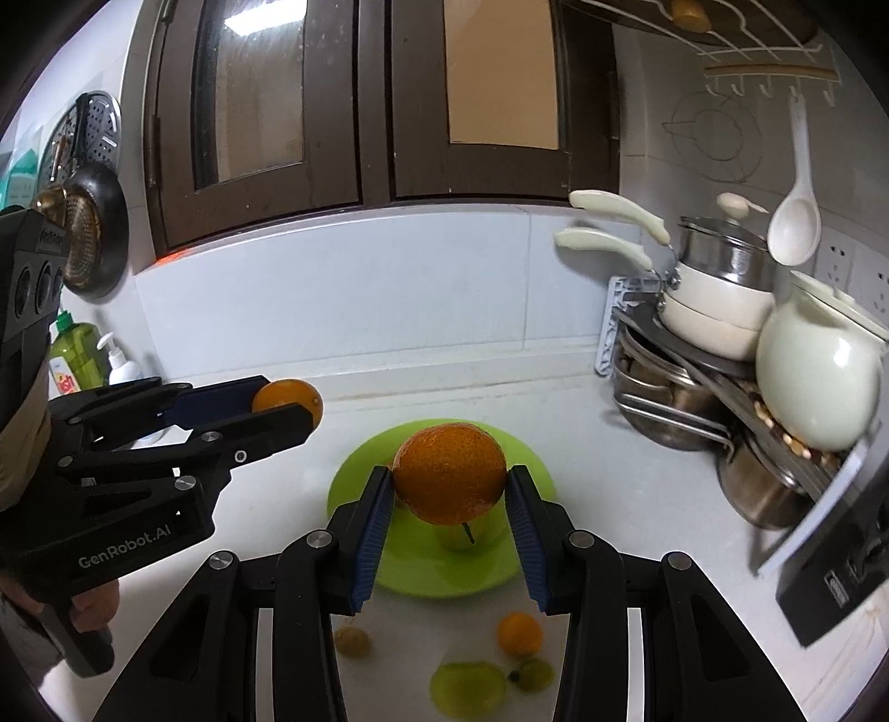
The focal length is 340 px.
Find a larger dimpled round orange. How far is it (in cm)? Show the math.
Location: (450, 481)
Opposite edges: (394, 483), (505, 466)
Size in pixels = √((505 - 394)² + (483 - 466)²) = 112 px
Actual size ≈ 3.9 cm
Distance = focal length · actual size / size in pixels = 340 · 3.9 / 112 = 11.8 cm
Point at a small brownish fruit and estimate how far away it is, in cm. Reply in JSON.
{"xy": [353, 642], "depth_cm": 18.8}
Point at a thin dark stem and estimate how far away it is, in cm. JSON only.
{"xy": [468, 534], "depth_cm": 26.1}
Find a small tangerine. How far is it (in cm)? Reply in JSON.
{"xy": [520, 633], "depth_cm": 19.1}
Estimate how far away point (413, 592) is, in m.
0.231
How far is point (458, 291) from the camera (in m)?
0.445
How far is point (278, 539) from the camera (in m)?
0.286
